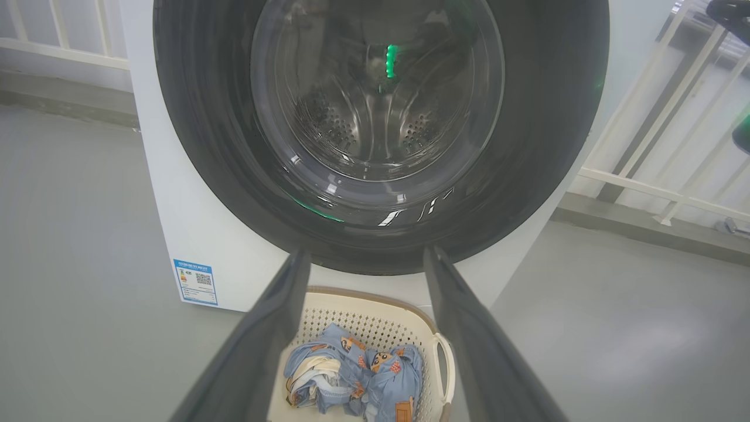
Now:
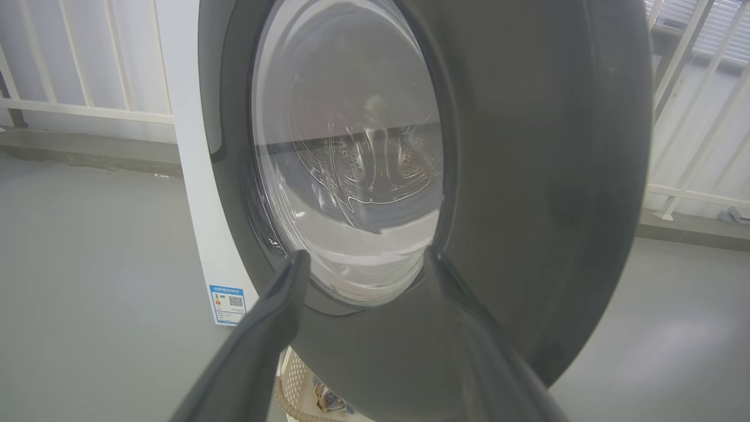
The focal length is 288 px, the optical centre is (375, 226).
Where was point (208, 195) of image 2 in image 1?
[171, 155]
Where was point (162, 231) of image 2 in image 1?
[134, 192]
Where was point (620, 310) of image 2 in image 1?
[612, 315]
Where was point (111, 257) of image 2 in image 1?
[73, 216]
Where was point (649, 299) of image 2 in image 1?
[641, 305]
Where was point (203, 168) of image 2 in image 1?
[164, 122]
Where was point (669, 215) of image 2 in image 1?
[668, 221]
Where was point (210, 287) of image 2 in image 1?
[174, 261]
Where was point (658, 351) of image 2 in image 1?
[646, 361]
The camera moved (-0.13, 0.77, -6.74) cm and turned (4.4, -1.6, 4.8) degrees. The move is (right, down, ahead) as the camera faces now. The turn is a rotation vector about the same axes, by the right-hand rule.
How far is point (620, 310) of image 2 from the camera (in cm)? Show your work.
Same point in image 1: (612, 315)
Lens distortion: too large to triangulate
Estimated depth ≈ 88.4 cm
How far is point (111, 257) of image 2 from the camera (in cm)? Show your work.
Same point in image 1: (73, 216)
Lens distortion: too large to triangulate
Estimated depth ≈ 79.8 cm
